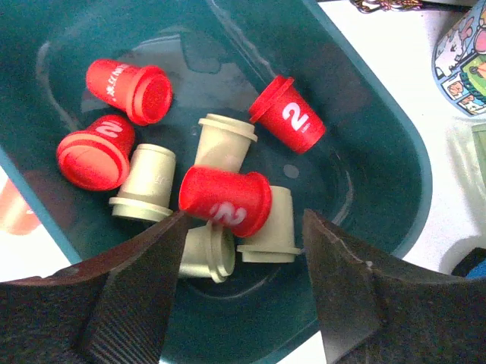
The depth at the cup near column 92, row 155 is 6.0 in.
The cup near column 92, row 155 is roughly 1.6 in across.
